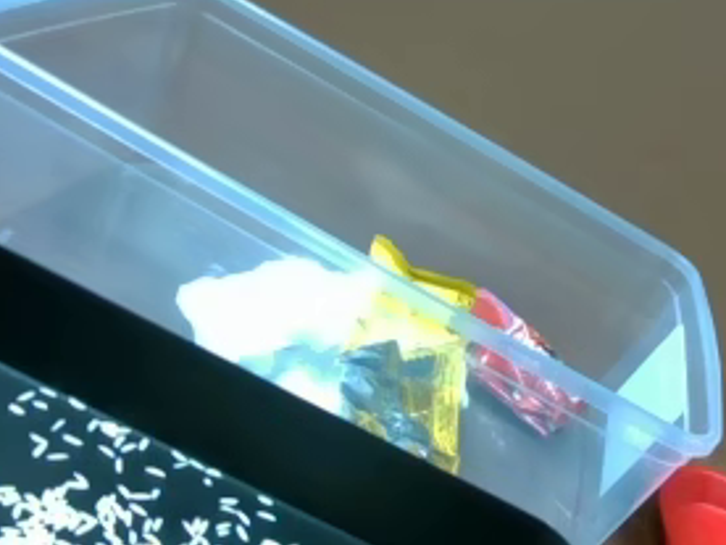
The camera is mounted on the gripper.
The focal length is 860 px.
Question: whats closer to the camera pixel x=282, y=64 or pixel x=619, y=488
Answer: Pixel x=619, y=488

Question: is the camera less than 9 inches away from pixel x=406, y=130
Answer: No

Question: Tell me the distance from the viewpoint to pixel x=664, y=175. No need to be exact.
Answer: 22 inches

